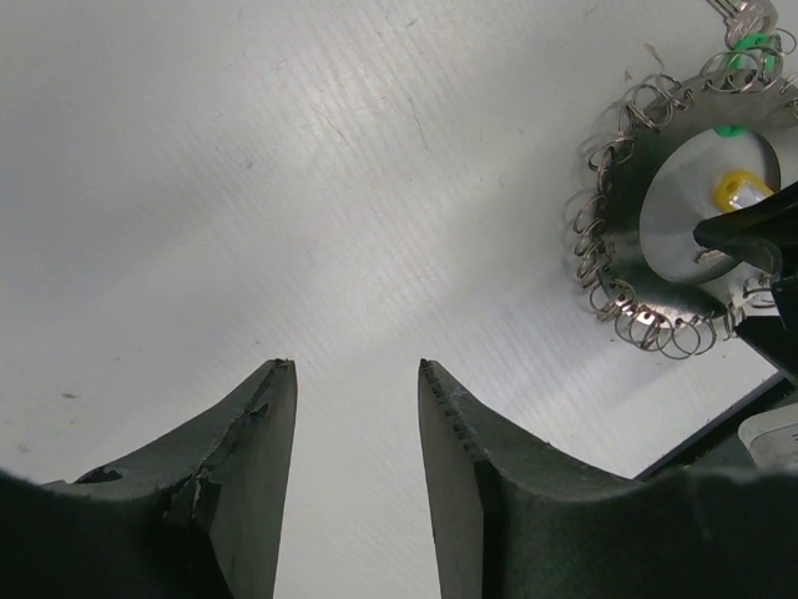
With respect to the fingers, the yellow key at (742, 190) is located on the right.
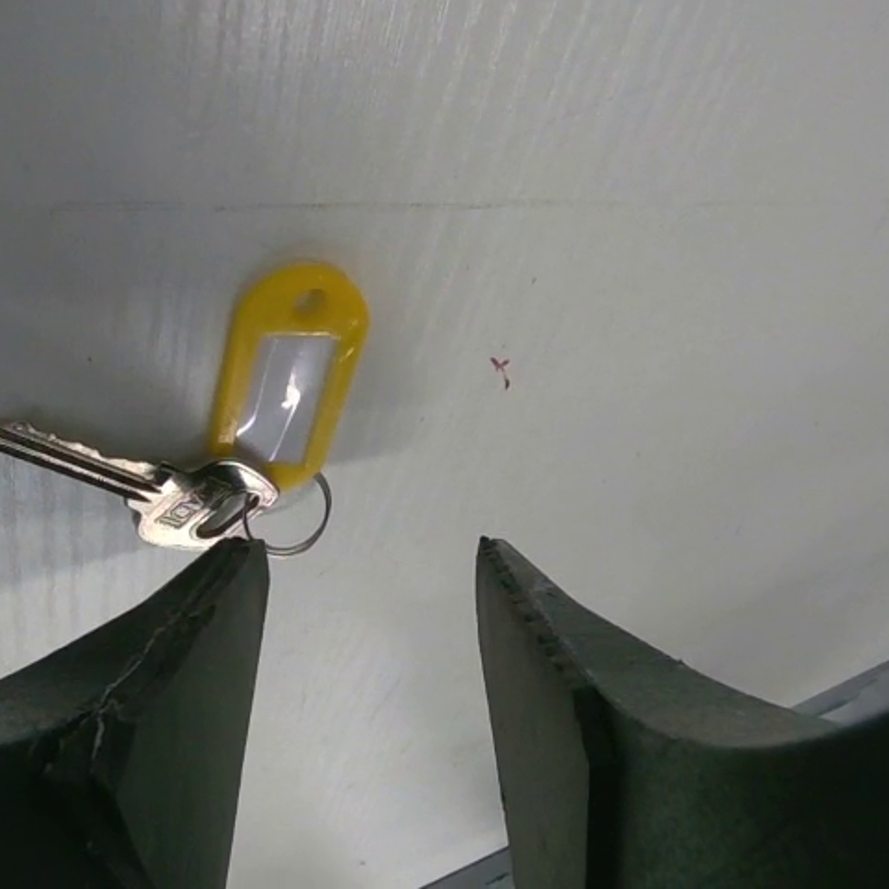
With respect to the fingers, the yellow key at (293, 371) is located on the left.
